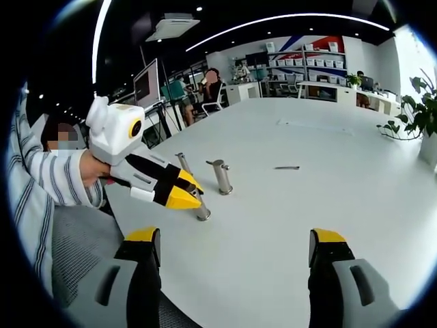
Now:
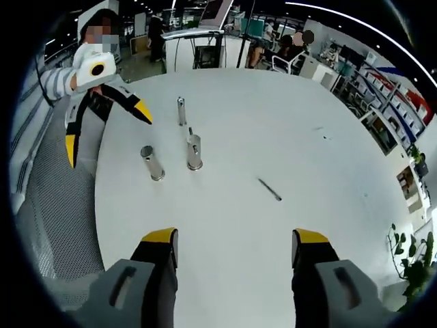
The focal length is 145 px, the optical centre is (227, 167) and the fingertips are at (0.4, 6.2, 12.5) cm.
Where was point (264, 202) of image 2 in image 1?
[292, 177]
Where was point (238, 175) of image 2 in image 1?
[261, 175]
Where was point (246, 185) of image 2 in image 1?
[272, 176]
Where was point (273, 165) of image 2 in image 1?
[276, 156]
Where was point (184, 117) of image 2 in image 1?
[188, 167]
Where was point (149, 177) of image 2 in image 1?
[197, 221]
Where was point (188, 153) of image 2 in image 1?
[218, 180]
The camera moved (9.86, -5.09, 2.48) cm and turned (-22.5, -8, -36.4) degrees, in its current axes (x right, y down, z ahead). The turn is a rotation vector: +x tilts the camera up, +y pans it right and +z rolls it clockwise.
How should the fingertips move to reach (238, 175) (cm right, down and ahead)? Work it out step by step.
In image 1: (261, 175)
Lens distortion: small
Without the rotation = (261, 175) rotated by (22.5, 8, 36.4) degrees = (289, 147)
Shift in x = 289 - 238 = 51 px
Pixels from centre = 289 - 227 = 62 px
Depth = (focal length * move right - pixels from centre * move ahead) / shift = (145 * 9.86 - 62 * 2.48) / 51 = (1429.7 - 153.76) / 51 = 1275.94 / 51 = 25.0 cm
Right of the camera = (x - centre x) * depth / focal length = (238 - 227) * 25.0 / 145 = 1.9 cm
Down from the camera = (y - centre y) * depth / focal length = (175 - 167) * 25.0 / 145 = 1.4 cm
Offset = (right, down, depth) - fingertips = (1.9, 1.4, 25.0) - (0.4, 6.2, 12.5) = (1.5, -4.8, 12.5) cm
Between the fingers? no
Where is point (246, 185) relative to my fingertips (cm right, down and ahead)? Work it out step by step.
In image 1: (272, 176)
Lens distortion: small
Without the rotation = (272, 176) rotated by (22.5, 8, 36.4) degrees = (298, 154)
Shift in x = 298 - 246 = 52 px
Pixels from centre = 298 - 227 = 71 px
Depth = (focal length * move right - pixels from centre * move ahead) / shift = (145 * 9.86 - 71 * 2.48) / 52 = (1429.7 - 176.08) / 52 = 1253.62 / 52 = 24.1 cm
Right of the camera = (x - centre x) * depth / focal length = (246 - 227) * 24.1 / 145 = 3.2 cm
Down from the camera = (y - centre y) * depth / focal length = (185 - 167) * 24.1 / 145 = 3.0 cm
Offset = (right, down, depth) - fingertips = (3.2, 3.0, 24.1) - (0.4, 6.2, 12.5) = (2.8, -3.2, 11.6) cm
Between the fingers? no
